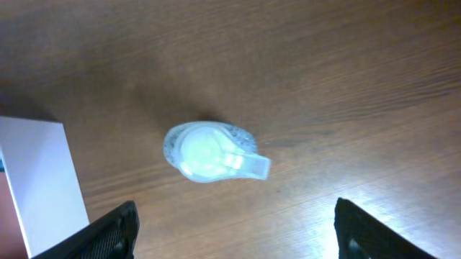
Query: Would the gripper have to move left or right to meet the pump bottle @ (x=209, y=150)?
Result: It's left for the pump bottle @ (x=209, y=150).
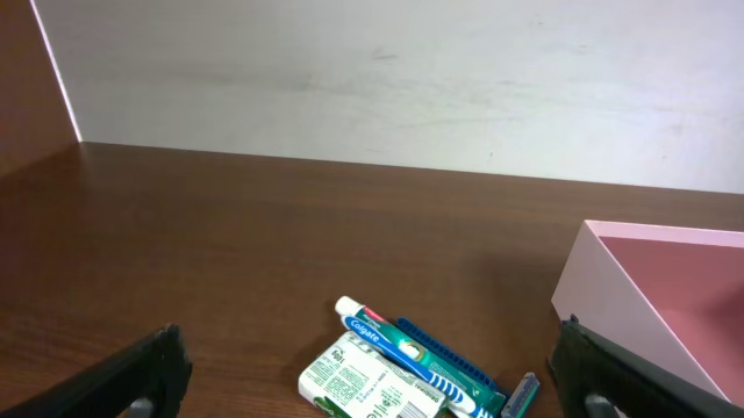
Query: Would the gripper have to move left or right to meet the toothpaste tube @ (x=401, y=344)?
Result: It's right for the toothpaste tube @ (x=401, y=344).
